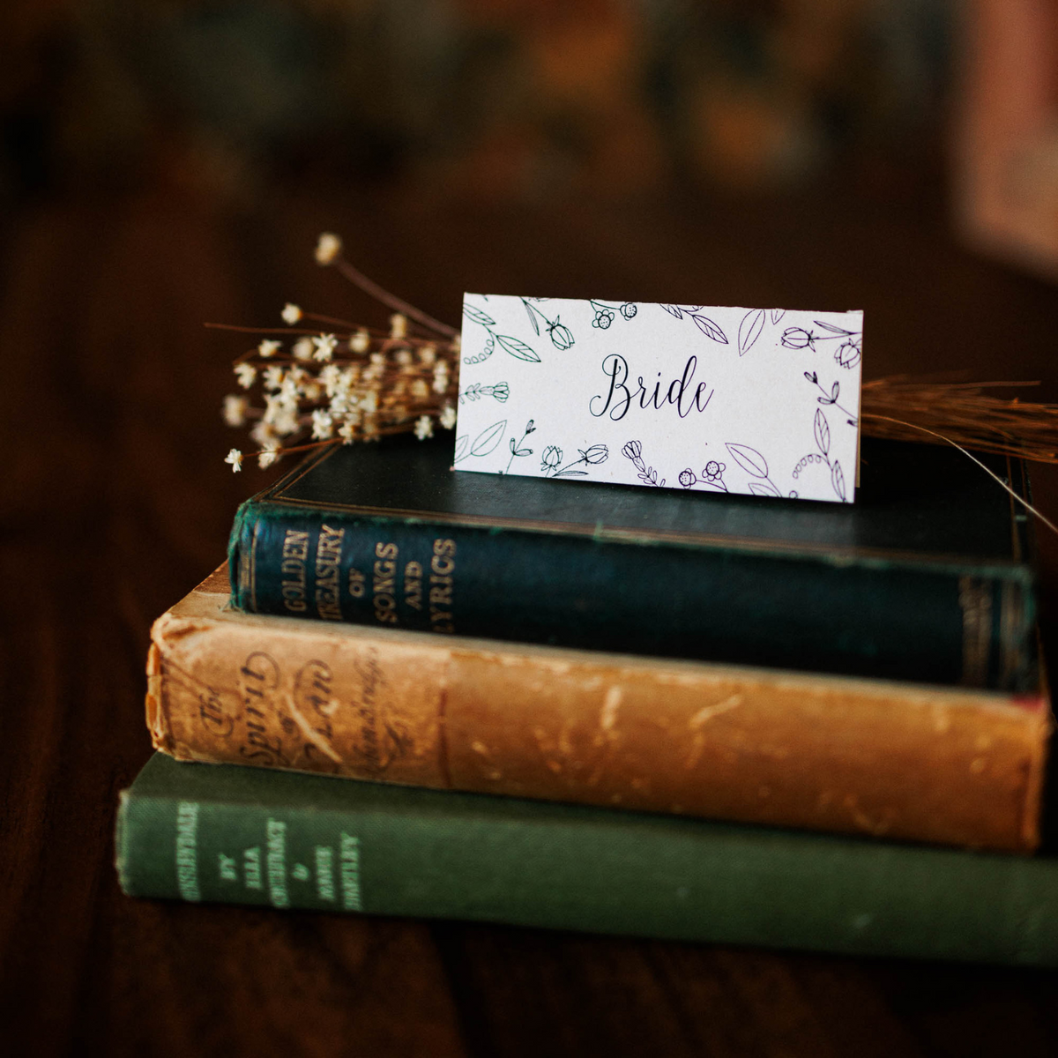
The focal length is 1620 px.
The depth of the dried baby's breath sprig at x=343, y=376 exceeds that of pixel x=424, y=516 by 5.1 centimetres.
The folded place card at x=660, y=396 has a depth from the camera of 34.4 centimetres.
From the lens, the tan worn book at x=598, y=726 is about 31.9 centimetres away.
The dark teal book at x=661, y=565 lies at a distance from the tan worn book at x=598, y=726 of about 3.4 centimetres.
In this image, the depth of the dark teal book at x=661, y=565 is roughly 31.6 centimetres.
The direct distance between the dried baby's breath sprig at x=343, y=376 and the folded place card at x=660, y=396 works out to 8.2 centimetres.
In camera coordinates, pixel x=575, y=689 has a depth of 31.8 centimetres.
